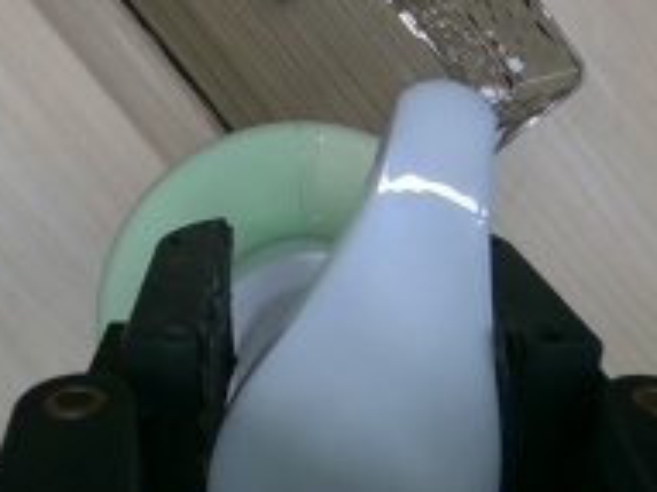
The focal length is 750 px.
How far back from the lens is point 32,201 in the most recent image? That's 403 mm.
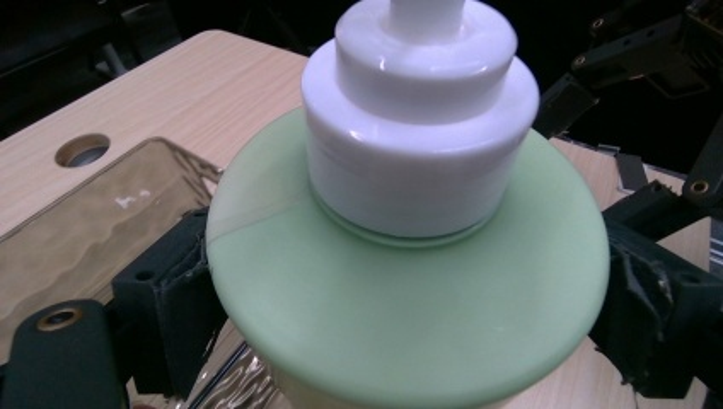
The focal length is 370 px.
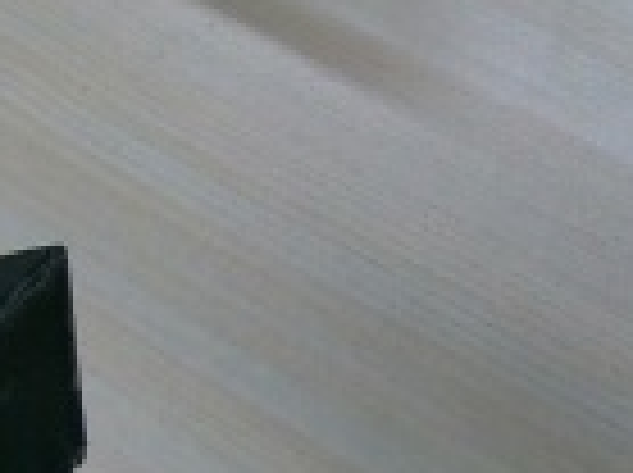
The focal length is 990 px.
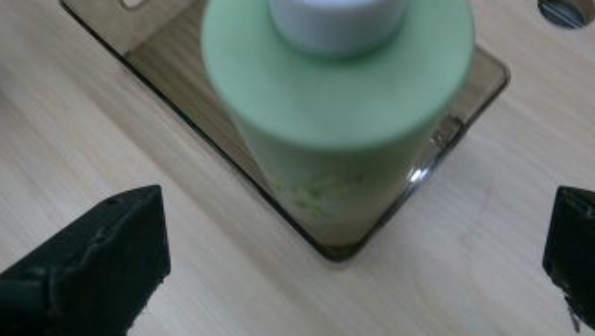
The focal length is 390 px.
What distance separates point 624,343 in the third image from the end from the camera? It's roughly 69 mm from the lens.
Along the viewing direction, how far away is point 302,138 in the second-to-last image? Its depth is about 216 mm.
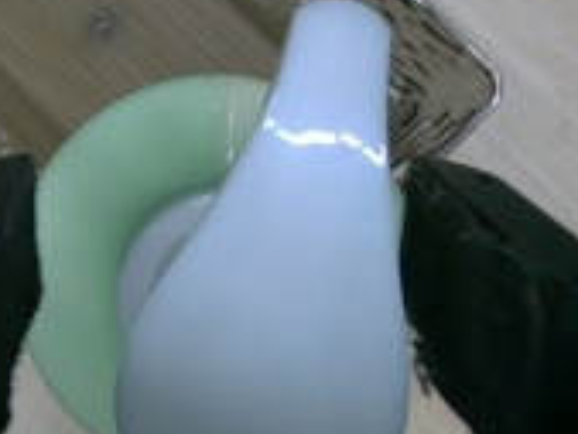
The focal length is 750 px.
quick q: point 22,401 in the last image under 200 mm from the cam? No.
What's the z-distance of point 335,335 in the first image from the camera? It's 83 mm away.
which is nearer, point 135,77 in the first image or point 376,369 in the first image Point 376,369 in the first image is the nearer one.
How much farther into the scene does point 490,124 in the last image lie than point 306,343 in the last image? Point 490,124 in the last image is 254 mm farther back.
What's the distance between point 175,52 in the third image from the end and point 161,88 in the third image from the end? ~9 mm
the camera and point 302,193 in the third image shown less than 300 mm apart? Yes.
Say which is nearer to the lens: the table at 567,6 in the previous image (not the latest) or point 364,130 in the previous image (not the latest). It looks like point 364,130 in the previous image (not the latest) is nearer.
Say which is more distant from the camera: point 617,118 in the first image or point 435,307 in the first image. point 617,118 in the first image
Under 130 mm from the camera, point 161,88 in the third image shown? No.
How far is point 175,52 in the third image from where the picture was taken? 228 mm.
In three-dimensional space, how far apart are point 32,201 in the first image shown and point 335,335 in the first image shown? About 361 mm apart.
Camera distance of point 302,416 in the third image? That's 199 mm.
